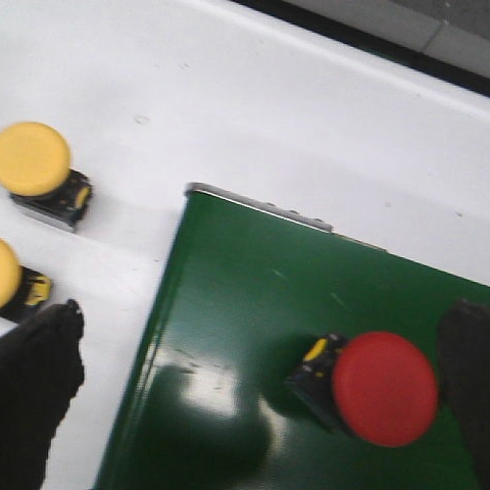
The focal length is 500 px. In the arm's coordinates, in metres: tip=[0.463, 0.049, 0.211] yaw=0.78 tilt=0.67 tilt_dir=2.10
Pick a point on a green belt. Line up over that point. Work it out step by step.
Green belt: at (245, 338)
Going straight down, the gripper lands at: (202, 370)
Error right in the picture: about 0.020 m
Error up in the picture: about 0.016 m
Picture right, in the arm's axes = (cos(yaw), sin(yaw)) = (cos(0.78), sin(0.78)) = (0.711, 0.703)
Picture up, in the arm's axes = (-sin(yaw), cos(yaw)) = (-0.703, 0.711)
Move = error right * picture right + error up * picture up = 0.020 * (0.711, 0.703) + 0.016 * (-0.703, 0.711) = (0.003, 0.025) m
Goal = tip + move = (0.463, 0.049) + (0.003, 0.025) = (0.466, 0.074) m
Length of the move = sqrt(0.003^2 + 0.025^2) = 0.025 m
Lined up before the move (within 0.02 m)? 0.025 >= 0.02, so no
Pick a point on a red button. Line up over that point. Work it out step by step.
Red button: at (382, 388)
Going straight down, the gripper lands at: (202, 370)
Error right in the picture: about 0.053 m
Error up in the picture: about -0.005 m
Picture right, in the arm's axes = (cos(yaw), sin(yaw)) = (cos(0.78), sin(0.78)) = (0.711, 0.703)
Picture up, in the arm's axes = (-sin(yaw), cos(yaw)) = (-0.703, 0.711)
Move = error right * picture right + error up * picture up = 0.053 * (0.711, 0.703) + (-0.005) * (-0.703, 0.711) = (0.041, 0.034) m
Goal = tip + move = (0.463, 0.049) + (0.041, 0.034) = (0.504, 0.083) m
Length of the move = sqrt(0.041^2 + 0.034^2) = 0.053 m
Lined up before the move (within 0.02 m)? 0.053 >= 0.02, so no
